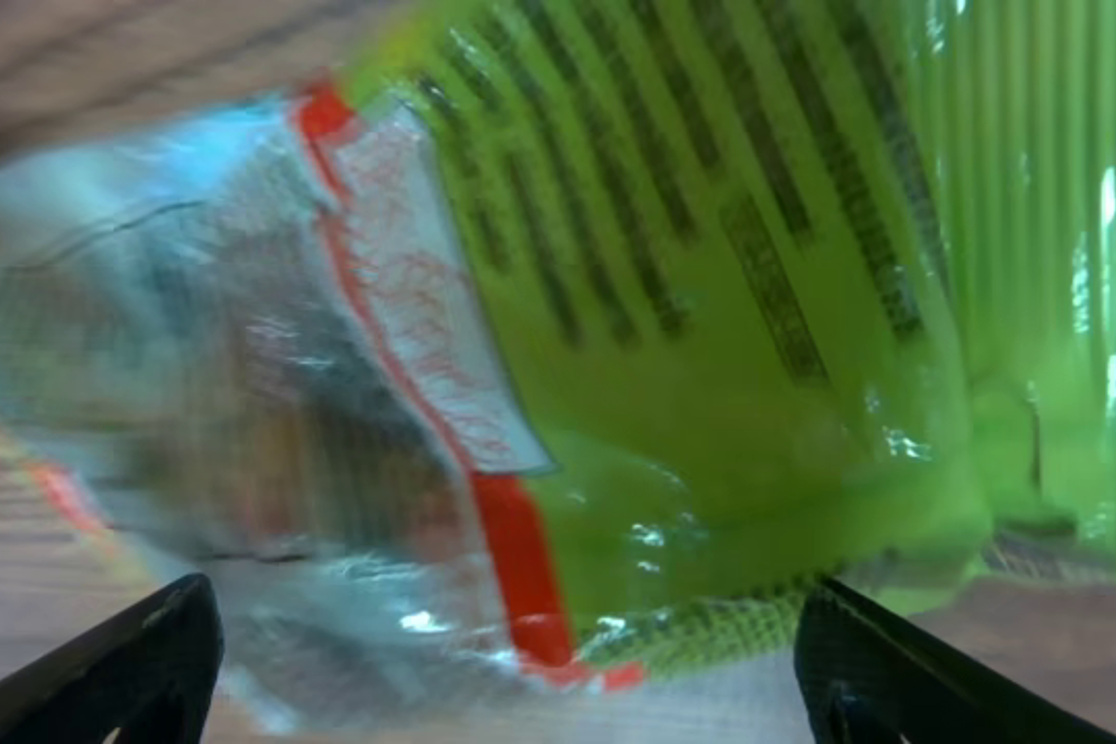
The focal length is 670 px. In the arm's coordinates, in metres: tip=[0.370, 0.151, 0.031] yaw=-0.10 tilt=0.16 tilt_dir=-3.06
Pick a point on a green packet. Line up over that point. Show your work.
Green packet: pixel (596, 327)
Spot straight below the gripper: (530, 489)
Gap right in the picture ≈ 0.010 m
Gap up in the picture ≈ 0.031 m
Picture right, in the arm's axes = (cos(yaw), sin(yaw)) = (cos(-0.10), sin(-0.10)) = (0.995, -0.100)
Picture up, in the arm's axes = (-sin(yaw), cos(yaw)) = (0.100, 0.995)
Move = gap right × picture right + gap up × picture up = 0.010 × (0.995, -0.100) + 0.031 × (0.100, 0.995) = (0.013, 0.030) m
Goal = tip + move = (0.370, 0.151) + (0.013, 0.030) = (0.383, 0.181) m
Length of the move = √(0.013² + 0.030²) = 0.033 m
Lined up before the move (within 0.02 m)? 0.033 ≥ 0.02, so no
